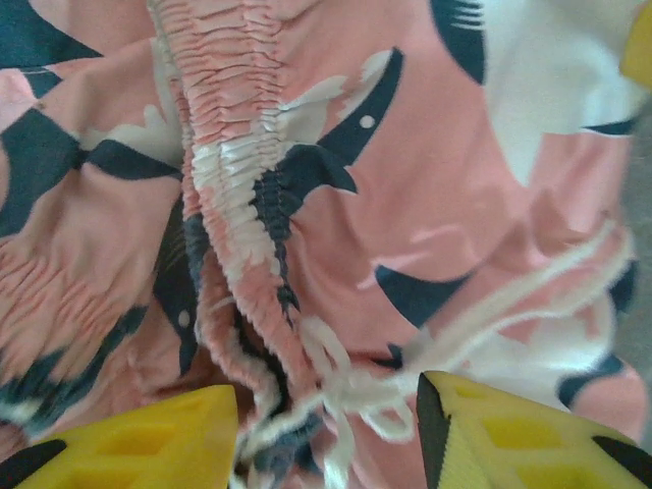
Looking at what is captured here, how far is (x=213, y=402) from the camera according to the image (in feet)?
0.254

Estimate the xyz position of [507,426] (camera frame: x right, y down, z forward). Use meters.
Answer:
(0.033, 0.032, 0.070)

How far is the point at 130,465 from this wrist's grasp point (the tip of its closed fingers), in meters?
0.046

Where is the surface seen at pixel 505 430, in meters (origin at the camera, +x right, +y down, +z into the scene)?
(0.033, 0.033, 0.071)

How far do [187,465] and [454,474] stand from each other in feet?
0.144

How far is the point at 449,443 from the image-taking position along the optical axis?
0.070 m

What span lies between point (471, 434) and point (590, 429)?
2.0cm

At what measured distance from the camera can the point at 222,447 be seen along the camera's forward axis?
8.0 centimetres

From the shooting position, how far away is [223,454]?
0.080 m

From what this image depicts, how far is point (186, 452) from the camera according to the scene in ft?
0.203

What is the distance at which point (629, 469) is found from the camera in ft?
0.178

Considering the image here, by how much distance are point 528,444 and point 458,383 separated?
0.017 m

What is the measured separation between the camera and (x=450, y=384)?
0.083 metres

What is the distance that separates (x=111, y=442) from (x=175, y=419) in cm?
1.1

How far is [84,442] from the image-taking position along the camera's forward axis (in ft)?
0.211

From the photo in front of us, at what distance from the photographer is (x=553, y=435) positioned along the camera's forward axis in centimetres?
6.4

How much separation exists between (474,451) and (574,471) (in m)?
0.014

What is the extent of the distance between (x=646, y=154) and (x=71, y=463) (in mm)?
243

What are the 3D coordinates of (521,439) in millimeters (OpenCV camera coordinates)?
(36, 35, 71)

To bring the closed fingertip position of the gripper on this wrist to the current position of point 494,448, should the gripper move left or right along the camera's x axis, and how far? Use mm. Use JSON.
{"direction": "right", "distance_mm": 25}
